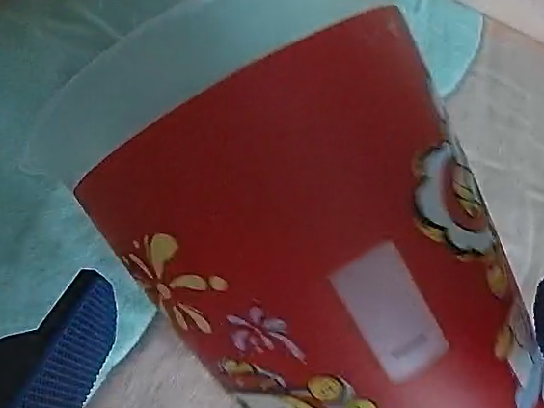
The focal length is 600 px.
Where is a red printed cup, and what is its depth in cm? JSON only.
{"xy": [342, 311], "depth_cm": 8.7}
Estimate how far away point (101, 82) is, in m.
0.085
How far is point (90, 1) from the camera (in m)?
0.166
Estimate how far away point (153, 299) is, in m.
0.099
